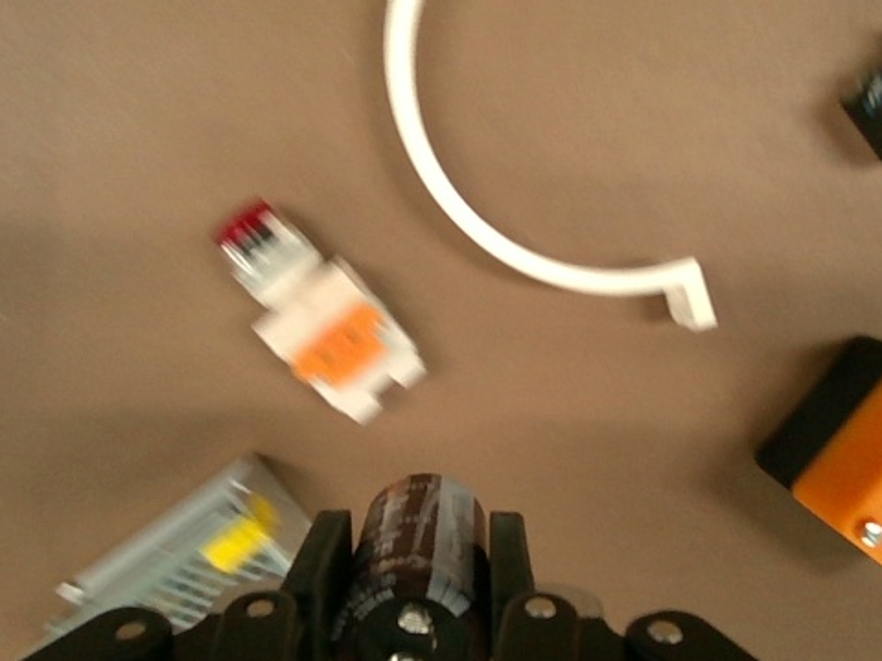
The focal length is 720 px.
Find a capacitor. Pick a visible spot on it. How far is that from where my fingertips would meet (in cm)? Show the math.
Where the fingertips would meet: at (417, 579), depth ≈ 16.4 cm
Capacitor: at (409, 632), depth ≈ 12.9 cm
Ahead = object depth - fingertip depth = 12.9 - 16.4 = -3.5 cm
Right of the fingertips ≈ 0.1 cm
Down from the fingertips ≈ -0.4 cm
Straight-line distance = √(ahead² + right² + down²) = √((-3.5)² + 0.1² + (-0.4)²) = 3.5 cm
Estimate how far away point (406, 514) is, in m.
0.151
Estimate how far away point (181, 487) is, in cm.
28.0
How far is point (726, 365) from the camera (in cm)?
28.9
